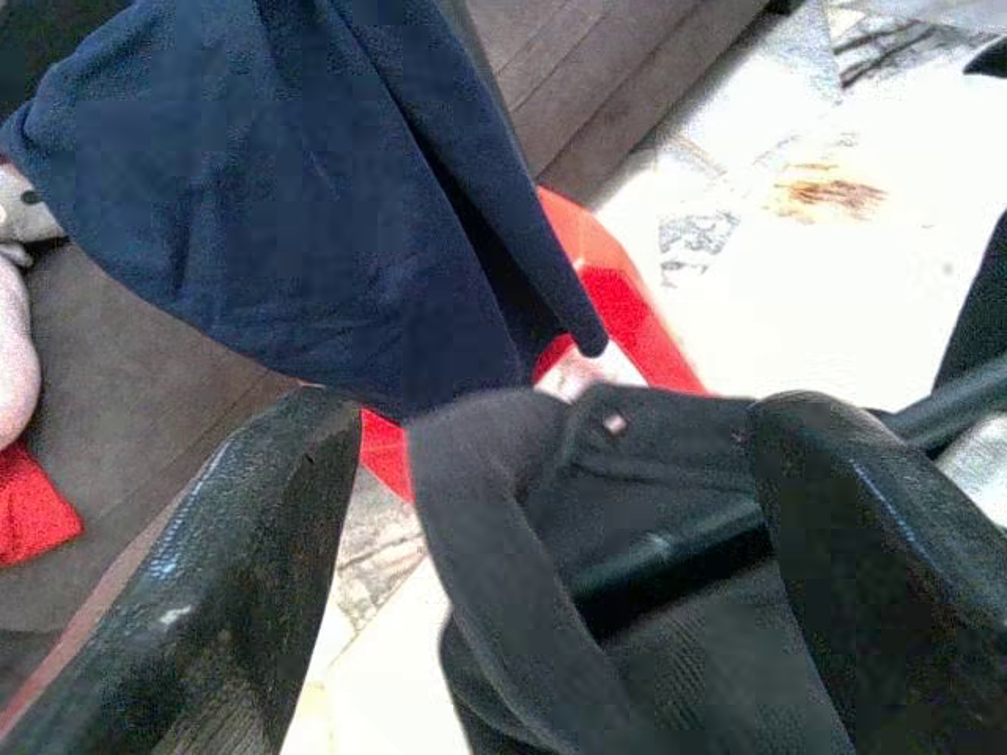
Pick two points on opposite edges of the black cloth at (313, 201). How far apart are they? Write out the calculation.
Physical size ≈ 18.2 cm
Edges: (130, 287), (500, 114)
Size in the image = √((500 - 130)² + (287 - 114)²) = 408 px
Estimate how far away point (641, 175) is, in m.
0.971
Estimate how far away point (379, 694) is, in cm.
79.0
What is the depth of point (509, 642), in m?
0.110
